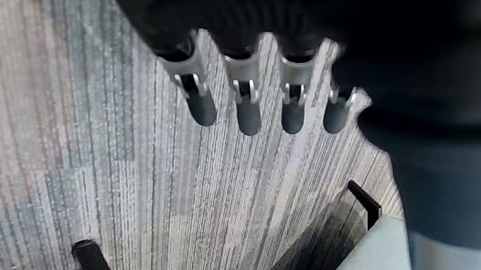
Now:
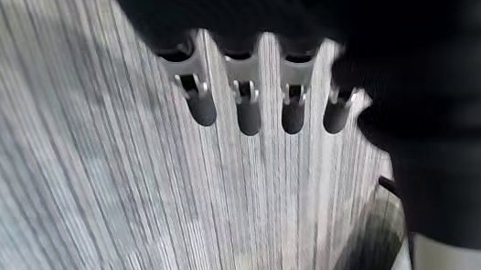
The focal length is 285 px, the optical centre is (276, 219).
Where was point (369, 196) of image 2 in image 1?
[335, 197]
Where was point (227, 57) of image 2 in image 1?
on the gripper
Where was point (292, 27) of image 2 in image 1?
on the gripper
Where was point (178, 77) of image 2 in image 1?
on the gripper
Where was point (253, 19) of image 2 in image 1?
on the gripper
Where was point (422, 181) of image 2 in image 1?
on the gripper
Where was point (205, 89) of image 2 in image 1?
on the gripper
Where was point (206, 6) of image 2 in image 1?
on the gripper
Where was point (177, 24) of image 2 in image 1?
on the gripper
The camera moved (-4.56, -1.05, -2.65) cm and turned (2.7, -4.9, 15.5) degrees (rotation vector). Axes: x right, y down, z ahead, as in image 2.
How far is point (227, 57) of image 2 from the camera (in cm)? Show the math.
Match in image 1: it moves with the camera, so can't triangulate
Depth by eye ≈ 11.6 cm
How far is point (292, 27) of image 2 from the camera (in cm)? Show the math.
Match in image 1: it moves with the camera, so can't triangulate
Depth by eye ≈ 6.4 cm
